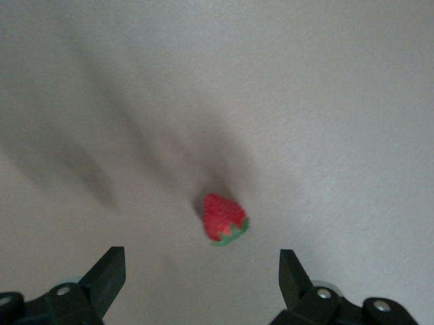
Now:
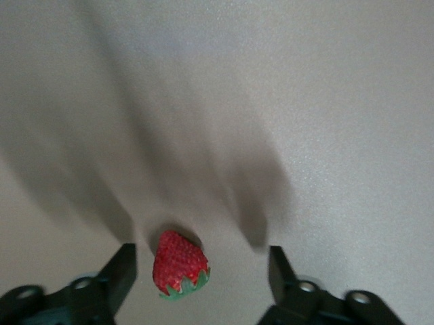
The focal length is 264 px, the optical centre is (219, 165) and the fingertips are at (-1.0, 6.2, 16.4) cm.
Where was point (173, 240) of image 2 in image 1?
[216, 199]
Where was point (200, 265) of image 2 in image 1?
[242, 214]
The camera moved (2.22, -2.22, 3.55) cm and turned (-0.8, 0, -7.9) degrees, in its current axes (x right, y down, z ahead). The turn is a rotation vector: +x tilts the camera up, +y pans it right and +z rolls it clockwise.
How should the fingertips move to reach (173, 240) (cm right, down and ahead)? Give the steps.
Same point in image 1: (216, 199)
Lens distortion: small
Without the rotation = (216, 199) rotated by (0.8, 0, 7.9) degrees = (212, 195)
Disparity in y = 195 − 240 = -45 px
Pixels from centre = 195 − 165 = 30 px
Depth = (focal length × move down − pixels from centre × move ahead) / disparity = (264 × (-2.22) − 30 × 3.55) / (-45) = (-586.08 − 106.5) / (-45) = -692.58 / (-45) = 15.4 cm
Right of the camera = (x − centre x) × depth / focal length = (173 − 219) × 15.4 / 264 = -2.7 cm
Down from the camera = (y − centre y) × depth / focal length = (240 − 165) × 15.4 / 264 = 4.4 cm
Offset = (right, down, depth) − fingertips = (-2.7, 4.4, 15.4) − (-1.0, 6.2, 16.4) = (-1.7, -1.8, -1.0) cm
If I closed now, would that point be between the fingertips? no
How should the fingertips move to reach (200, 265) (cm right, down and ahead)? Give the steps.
Same point in image 1: (242, 214)
Lens distortion: small
Without the rotation = (242, 214) rotated by (0.8, 0, 7.9) degrees = (235, 213)
Disparity in y = 213 − 265 = -52 px
Pixels from centre = 213 − 165 = 48 px
Depth = (focal length × move down − pixels from centre × move ahead) / disparity = (264 × (-2.22) − 48 × 3.55) / (-52) = (-586.08 − 170.4) / (-52) = -756.48 / (-52) = 14.5 cm
Right of the camera = (x − centre x) × depth / focal length = (200 − 219) × 14.5 / 264 = -1.0 cm
Down from the camera = (y − centre y) × depth / focal length = (265 − 165) × 14.5 / 264 = 5.5 cm
Offset = (right, down, depth) − fingertips = (-1.0, 5.5, 14.5) − (-1.0, 6.2, 16.4) = (0.0, -0.7, -1.9) cm
If I closed now, would that point be between the fingertips? yes
